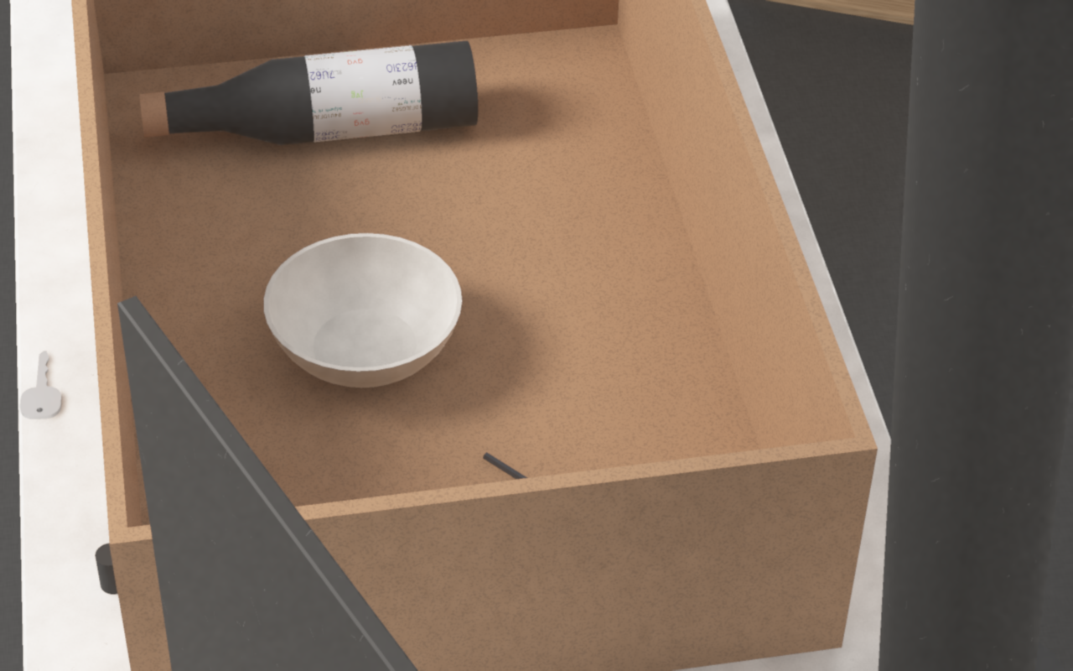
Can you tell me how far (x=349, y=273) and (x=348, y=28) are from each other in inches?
10.33

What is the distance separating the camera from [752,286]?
1433 mm

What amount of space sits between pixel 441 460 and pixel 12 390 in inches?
51.35

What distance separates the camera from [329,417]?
4.832 ft

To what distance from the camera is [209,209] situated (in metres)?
1.608

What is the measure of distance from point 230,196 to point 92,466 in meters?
0.255

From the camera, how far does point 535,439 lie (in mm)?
1463

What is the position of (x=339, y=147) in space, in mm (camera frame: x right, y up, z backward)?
(-138, 132, -1657)

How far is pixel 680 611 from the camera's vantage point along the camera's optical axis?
51.37 inches

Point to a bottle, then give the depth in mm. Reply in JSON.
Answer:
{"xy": [329, 96], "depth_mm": 1618}

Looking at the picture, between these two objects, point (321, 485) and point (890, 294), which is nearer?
point (321, 485)

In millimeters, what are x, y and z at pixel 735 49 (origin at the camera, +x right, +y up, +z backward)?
(148, 212, -1749)

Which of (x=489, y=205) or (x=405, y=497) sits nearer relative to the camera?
(x=405, y=497)

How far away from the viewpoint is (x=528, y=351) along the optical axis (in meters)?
1.517

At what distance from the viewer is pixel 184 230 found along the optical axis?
1.593 meters

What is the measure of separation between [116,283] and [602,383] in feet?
1.021

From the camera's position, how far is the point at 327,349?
1.509 metres

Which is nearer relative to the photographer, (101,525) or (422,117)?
(101,525)
